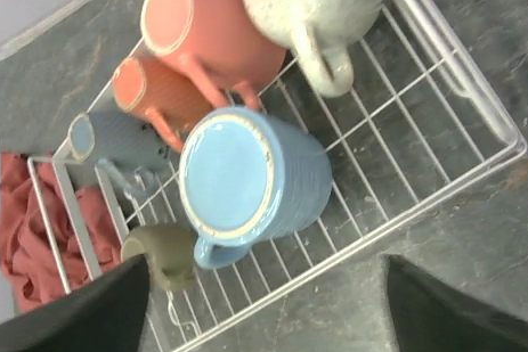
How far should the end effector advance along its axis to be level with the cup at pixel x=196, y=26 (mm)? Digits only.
227
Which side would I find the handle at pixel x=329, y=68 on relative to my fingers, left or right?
right
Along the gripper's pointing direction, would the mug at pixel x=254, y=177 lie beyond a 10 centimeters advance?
yep
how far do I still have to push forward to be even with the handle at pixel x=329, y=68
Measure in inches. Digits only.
8.6
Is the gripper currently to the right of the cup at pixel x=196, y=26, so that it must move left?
yep
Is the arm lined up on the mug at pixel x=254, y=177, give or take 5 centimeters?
nope
